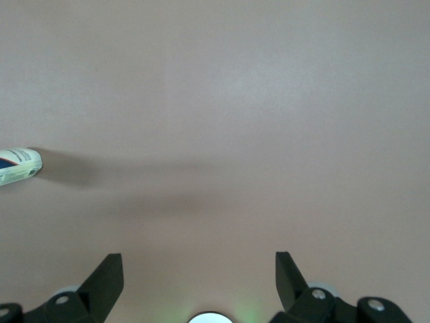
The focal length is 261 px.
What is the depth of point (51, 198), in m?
0.646
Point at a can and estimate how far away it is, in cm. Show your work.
Position in the image: (18, 166)
Opposite edges: (18, 147), (22, 179)
Apparent size = √((22 − 18)² + (179 − 147)²) = 32 px
Physical size ≈ 7.3 cm
Depth = focal length × physical size / apparent size = 261 × 7.3 / 32 = 59.5 cm
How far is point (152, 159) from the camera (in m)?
0.624
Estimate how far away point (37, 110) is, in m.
0.609
